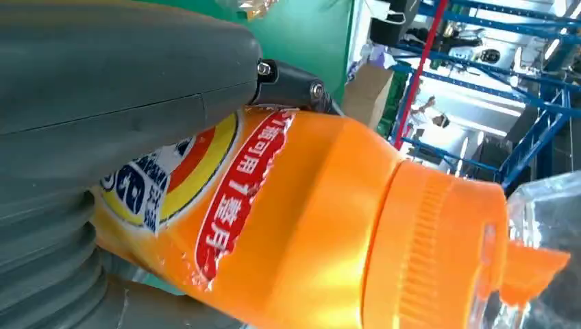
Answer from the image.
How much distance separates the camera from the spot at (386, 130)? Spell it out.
Three hundred nine centimetres.
